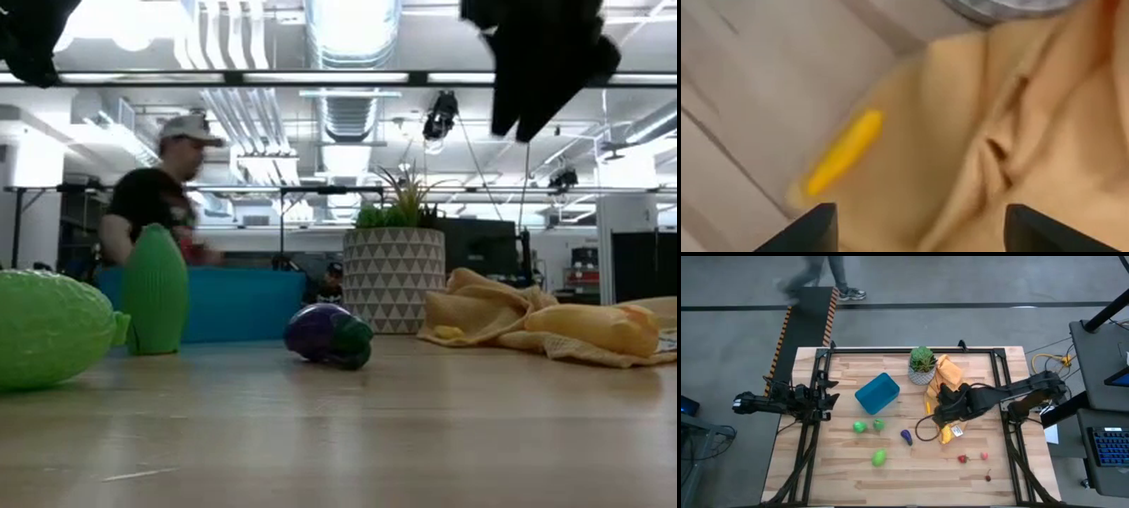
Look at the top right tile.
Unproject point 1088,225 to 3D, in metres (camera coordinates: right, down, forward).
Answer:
(0.108, 0.059, 0.260)

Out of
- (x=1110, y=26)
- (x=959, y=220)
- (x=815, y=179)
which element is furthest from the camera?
(x=1110, y=26)

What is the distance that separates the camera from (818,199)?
0.838 feet

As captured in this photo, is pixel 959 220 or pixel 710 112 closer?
pixel 959 220

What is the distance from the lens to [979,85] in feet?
0.848

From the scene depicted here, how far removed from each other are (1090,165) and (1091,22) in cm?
9.3

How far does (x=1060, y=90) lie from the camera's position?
281mm

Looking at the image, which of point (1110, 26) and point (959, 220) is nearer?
point (959, 220)

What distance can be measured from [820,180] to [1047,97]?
0.146 m

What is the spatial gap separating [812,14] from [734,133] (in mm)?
91

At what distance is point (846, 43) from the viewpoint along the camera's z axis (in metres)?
0.289

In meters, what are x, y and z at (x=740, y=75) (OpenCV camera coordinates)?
(-0.101, -0.030, 0.269)

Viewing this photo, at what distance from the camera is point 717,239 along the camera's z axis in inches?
9.57

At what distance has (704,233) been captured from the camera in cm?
24.2

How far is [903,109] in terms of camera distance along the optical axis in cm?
26.7

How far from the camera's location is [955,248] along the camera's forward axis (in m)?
0.228

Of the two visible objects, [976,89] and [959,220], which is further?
[976,89]

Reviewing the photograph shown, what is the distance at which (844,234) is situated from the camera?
24.7 centimetres

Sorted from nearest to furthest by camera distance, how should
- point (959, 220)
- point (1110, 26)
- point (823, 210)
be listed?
point (823, 210), point (959, 220), point (1110, 26)

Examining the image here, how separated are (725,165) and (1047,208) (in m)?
0.186

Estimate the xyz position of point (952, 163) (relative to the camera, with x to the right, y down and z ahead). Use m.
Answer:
(0.026, 0.022, 0.250)

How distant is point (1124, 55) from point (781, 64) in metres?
0.209

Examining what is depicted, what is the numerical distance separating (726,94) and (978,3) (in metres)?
0.167
